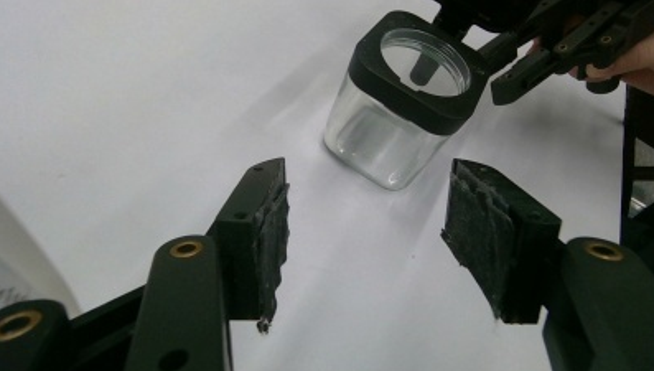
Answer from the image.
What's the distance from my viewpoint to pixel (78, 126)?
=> 216 millimeters
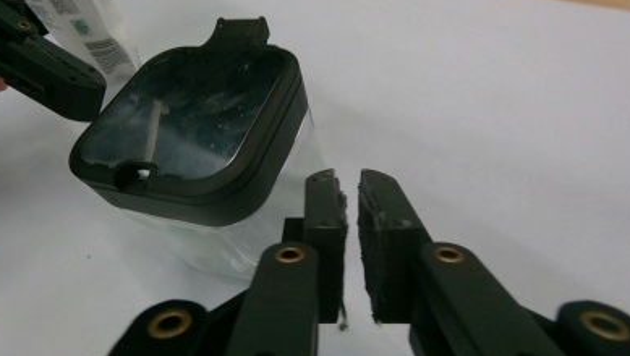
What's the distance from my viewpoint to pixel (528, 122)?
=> 199 millimeters
